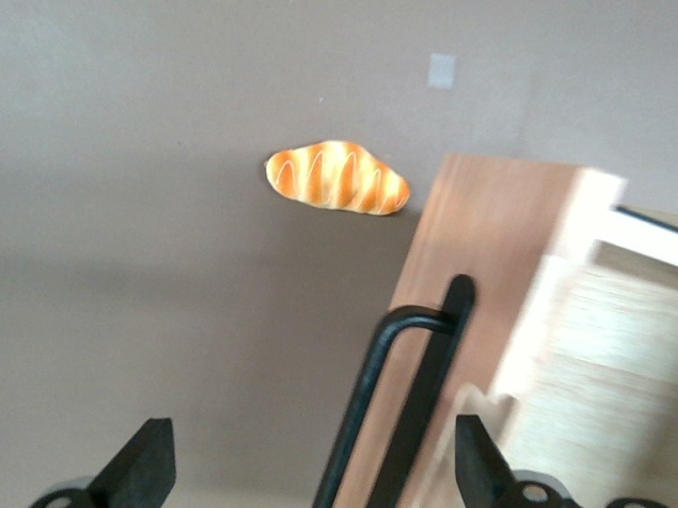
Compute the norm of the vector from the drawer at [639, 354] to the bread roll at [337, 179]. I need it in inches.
10.4 inches
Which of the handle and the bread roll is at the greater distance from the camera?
The bread roll
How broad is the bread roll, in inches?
2.4 inches
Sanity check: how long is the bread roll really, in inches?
5.2 inches
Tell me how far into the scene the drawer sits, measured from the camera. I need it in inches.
12.0 inches
